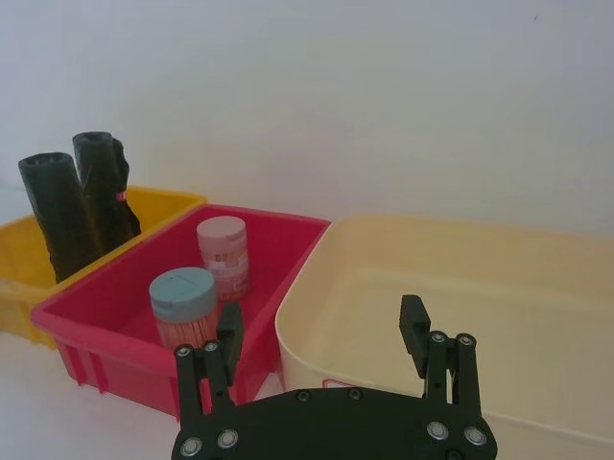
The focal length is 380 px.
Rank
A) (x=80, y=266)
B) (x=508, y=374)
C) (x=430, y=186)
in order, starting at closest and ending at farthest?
(x=508, y=374) < (x=80, y=266) < (x=430, y=186)

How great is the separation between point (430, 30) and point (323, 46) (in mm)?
120

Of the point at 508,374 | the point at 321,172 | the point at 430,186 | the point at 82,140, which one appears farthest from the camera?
the point at 321,172

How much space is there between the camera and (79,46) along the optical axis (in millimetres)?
554

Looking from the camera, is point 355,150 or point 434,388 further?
point 355,150

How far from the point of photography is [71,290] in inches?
12.18

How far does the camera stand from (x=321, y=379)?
21.3cm

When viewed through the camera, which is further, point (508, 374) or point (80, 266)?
point (80, 266)

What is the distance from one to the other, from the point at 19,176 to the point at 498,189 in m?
0.832

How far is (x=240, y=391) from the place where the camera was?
0.864 feet

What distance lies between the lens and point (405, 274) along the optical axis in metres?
0.444

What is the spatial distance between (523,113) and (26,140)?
31.09 inches

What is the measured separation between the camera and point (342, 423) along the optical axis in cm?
10.5

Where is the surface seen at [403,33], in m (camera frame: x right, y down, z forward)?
(0.103, -0.215, 0.407)

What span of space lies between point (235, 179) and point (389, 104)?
24.5cm

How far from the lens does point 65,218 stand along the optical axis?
1.122 feet

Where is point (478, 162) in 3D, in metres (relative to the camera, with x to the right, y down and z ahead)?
(0.198, -0.079, 0.439)

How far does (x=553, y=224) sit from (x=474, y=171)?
11.2cm

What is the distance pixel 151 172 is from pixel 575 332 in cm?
60.2

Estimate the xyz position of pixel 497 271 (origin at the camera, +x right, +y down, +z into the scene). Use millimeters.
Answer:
(210, 46, 417)

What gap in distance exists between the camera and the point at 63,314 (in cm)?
30.3

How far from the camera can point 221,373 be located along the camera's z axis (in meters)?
0.138
